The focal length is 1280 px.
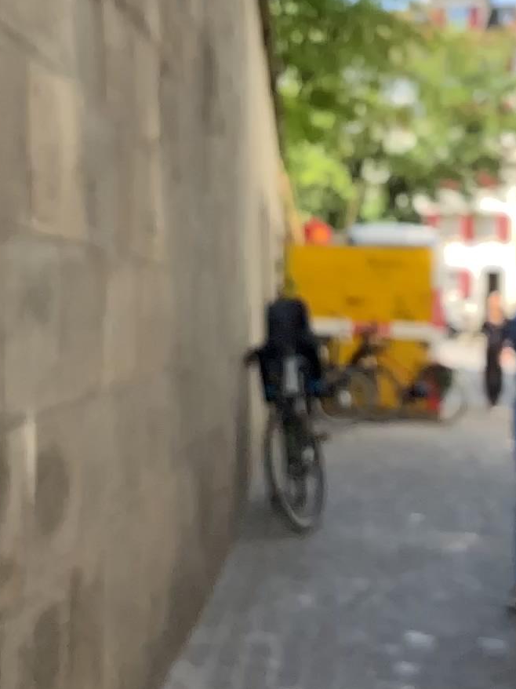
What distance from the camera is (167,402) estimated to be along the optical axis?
421 cm

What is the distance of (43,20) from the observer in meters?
2.56

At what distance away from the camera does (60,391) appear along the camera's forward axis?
273 centimetres

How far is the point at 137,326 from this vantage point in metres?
3.69

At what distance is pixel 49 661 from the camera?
2.65 meters

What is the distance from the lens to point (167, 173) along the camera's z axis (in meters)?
4.33

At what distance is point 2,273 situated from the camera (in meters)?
2.27
